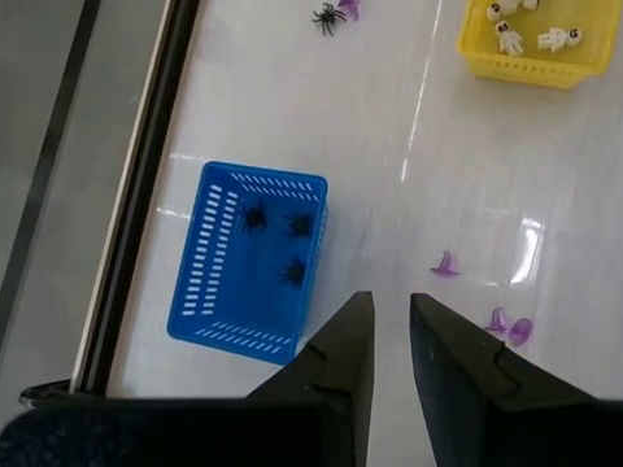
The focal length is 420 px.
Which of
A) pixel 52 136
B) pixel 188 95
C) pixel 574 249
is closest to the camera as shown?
pixel 574 249

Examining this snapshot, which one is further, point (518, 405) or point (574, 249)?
point (574, 249)

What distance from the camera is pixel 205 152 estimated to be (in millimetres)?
442

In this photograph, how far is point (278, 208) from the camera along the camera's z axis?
404 millimetres

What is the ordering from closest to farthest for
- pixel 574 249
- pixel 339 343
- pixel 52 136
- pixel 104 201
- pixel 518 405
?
pixel 518 405, pixel 339 343, pixel 574 249, pixel 104 201, pixel 52 136

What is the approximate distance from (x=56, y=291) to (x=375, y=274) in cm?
146.9

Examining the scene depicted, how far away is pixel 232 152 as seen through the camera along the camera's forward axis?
433 millimetres

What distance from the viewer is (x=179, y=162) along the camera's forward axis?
0.449 metres

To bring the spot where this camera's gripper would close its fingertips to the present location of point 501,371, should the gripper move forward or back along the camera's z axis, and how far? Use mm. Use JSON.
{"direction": "back", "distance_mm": 45}

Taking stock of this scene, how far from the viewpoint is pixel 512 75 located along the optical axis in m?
0.345

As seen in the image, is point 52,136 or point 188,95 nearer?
point 188,95

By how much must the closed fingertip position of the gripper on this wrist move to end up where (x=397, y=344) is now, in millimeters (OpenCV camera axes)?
(55, 77, 254)

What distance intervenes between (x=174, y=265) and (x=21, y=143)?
1.574 meters

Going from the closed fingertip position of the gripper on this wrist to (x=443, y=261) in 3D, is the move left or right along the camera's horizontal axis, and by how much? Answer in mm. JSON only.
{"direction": "right", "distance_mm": 94}

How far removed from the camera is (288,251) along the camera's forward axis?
39.6cm

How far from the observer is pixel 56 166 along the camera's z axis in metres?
1.589

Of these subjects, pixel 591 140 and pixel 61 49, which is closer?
pixel 591 140

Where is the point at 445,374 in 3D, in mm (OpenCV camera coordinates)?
(24, 26, 74)

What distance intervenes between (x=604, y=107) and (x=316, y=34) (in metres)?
0.276

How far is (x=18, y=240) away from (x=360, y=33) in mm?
1617

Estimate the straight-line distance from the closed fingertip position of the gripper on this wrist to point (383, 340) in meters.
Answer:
0.272

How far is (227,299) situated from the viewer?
406 mm

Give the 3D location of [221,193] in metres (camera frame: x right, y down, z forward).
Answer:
(-0.080, -0.036, 0.392)

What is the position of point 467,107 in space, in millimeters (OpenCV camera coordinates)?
(142, -115, 370)

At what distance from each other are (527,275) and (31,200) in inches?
68.23

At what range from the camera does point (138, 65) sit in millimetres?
1537

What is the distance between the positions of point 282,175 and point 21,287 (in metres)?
1.576
